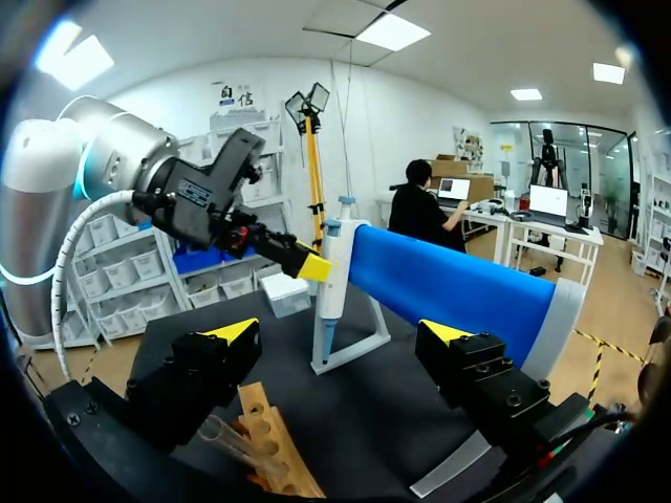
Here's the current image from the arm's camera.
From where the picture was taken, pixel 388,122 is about 269.2 cm away.
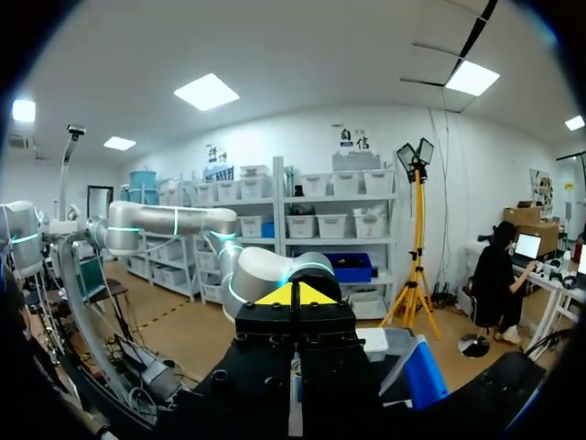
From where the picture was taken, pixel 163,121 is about 220.0 cm away.
